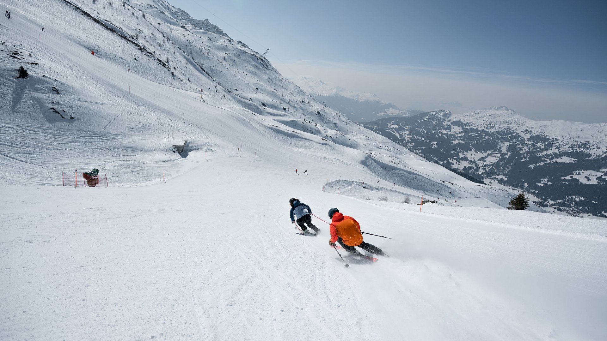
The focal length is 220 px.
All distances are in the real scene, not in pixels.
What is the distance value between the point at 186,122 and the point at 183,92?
26.0 m

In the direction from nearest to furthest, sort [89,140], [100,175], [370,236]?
[370,236], [100,175], [89,140]

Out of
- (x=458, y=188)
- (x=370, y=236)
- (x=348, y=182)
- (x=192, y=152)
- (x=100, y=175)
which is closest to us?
(x=370, y=236)

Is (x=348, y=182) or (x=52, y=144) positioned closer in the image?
(x=52, y=144)

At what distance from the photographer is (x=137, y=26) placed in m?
79.3

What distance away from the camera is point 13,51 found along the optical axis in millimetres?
21375

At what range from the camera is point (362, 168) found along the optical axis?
2467 inches

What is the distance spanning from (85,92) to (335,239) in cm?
3206

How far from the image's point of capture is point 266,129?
60.8 metres

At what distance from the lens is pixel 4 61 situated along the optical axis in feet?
64.1

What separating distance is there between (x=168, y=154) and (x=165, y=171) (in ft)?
13.9

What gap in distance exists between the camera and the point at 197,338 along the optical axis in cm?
306

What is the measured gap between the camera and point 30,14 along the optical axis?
3775cm

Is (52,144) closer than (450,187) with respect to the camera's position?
Yes

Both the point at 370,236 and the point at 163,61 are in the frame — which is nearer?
the point at 370,236

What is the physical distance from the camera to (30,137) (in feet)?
54.6

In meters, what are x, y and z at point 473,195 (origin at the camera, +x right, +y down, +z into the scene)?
(58.54, 8.77, 76.31)

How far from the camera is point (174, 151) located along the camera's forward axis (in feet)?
84.0

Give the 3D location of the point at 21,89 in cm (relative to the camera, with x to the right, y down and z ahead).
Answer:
(-2417, -696, 1902)

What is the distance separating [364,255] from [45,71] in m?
33.6

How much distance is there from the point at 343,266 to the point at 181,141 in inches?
1096

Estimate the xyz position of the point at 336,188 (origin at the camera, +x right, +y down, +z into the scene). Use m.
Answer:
(5.29, 2.86, 35.47)

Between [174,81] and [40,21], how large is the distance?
2431cm
